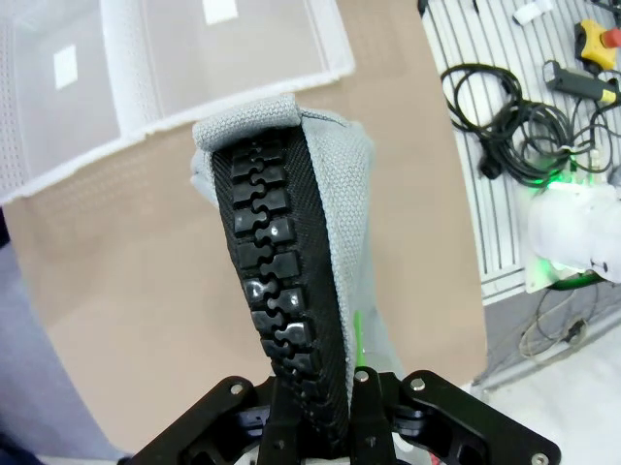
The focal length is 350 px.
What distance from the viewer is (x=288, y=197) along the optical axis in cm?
7.5

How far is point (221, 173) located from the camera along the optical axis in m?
0.081

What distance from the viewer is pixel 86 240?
37.4 centimetres

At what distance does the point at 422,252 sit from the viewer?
0.398 metres

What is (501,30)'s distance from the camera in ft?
1.536

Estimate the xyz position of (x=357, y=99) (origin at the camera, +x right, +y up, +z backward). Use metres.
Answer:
(0.049, 0.150, -0.359)

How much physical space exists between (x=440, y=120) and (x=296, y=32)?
188mm

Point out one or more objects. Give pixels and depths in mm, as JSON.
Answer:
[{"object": "pouch", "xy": [330, 193], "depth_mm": 85}]

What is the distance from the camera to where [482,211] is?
53.3cm

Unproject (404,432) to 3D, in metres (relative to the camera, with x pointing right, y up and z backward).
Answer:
(0.029, -0.062, -0.099)

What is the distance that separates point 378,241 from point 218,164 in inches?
12.85

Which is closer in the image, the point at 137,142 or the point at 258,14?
the point at 258,14

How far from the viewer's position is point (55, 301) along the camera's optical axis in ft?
1.270

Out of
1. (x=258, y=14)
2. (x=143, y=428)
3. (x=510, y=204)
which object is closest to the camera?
(x=258, y=14)

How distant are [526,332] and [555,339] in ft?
0.718

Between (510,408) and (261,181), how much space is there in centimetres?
172.1

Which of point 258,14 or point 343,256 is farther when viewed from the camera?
point 258,14

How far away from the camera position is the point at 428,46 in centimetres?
34.8
